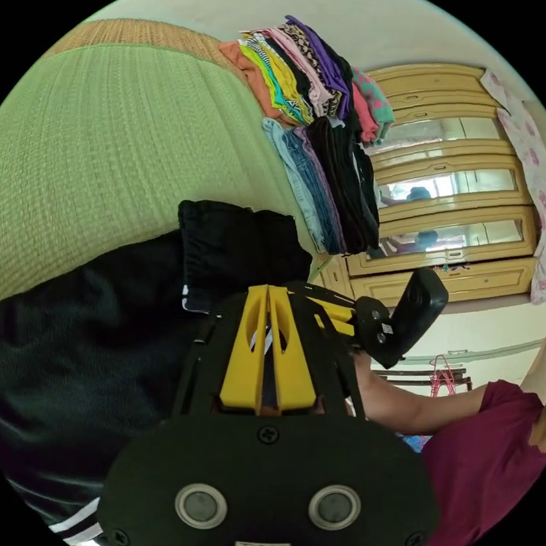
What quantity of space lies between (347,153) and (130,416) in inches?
30.71

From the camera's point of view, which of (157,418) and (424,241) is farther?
(424,241)

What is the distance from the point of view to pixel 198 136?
32.3 cm

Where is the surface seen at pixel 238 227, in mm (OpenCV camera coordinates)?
(-61, -81, 320)

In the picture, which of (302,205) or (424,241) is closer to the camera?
(302,205)

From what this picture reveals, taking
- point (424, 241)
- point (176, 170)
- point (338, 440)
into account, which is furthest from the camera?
point (424, 241)

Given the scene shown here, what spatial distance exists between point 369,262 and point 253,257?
1.601 metres

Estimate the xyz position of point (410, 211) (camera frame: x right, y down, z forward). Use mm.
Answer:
(1152, -548, 1287)

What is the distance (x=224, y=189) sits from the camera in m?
0.366

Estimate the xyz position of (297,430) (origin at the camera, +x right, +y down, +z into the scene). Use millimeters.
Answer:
(8, 47, 43)

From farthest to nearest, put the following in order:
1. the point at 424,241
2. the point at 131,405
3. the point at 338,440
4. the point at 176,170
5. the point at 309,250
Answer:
the point at 424,241, the point at 309,250, the point at 176,170, the point at 131,405, the point at 338,440

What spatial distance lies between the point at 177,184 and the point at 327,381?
0.346 m

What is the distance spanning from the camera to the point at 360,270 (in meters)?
1.703

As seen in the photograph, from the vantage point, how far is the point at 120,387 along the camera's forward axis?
13.9 cm

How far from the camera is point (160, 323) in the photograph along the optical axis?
19.8cm

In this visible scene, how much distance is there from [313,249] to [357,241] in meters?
0.162

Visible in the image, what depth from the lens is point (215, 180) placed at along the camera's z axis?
13.77 inches

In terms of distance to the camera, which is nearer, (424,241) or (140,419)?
(140,419)

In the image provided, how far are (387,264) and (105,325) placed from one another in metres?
1.870

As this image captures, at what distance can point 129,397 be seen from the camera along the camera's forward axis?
0.468ft

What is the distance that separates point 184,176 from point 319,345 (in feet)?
1.139

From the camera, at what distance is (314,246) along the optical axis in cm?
67.6

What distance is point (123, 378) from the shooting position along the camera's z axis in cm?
14.5
